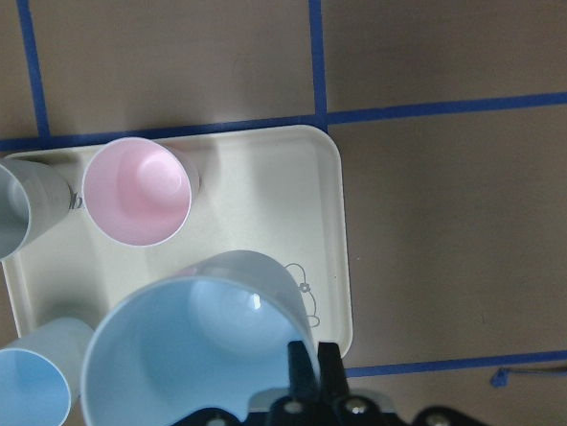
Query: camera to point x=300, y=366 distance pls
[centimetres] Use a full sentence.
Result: From the viewpoint of this photo, point x=300, y=366 is 13.8 cm away.
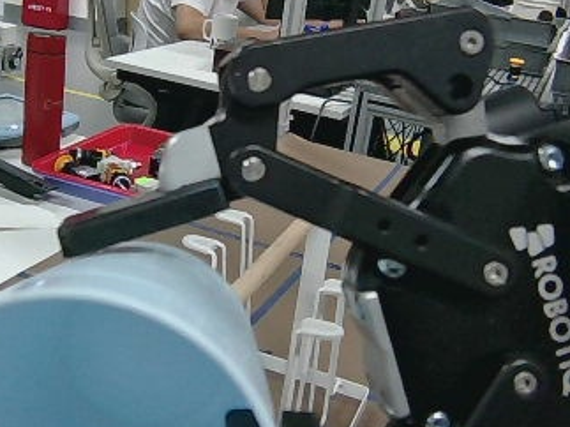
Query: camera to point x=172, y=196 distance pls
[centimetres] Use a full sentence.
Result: From the viewpoint of this photo, point x=172, y=196 is 17.4 cm away.
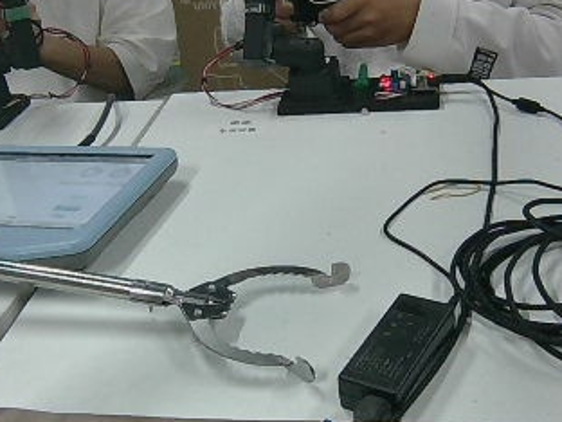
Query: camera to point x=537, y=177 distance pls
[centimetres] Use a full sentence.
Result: From the viewpoint of this photo, point x=537, y=177 is 83.0 cm away.
